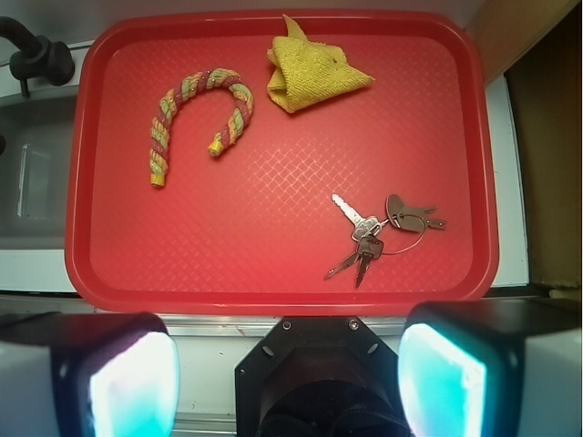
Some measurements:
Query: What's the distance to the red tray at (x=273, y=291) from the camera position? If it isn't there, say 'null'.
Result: Approximately 28.3 cm.
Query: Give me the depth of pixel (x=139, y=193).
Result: 29.5 cm from the camera.
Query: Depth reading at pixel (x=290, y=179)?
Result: The camera is 29.2 cm from pixel (x=290, y=179).
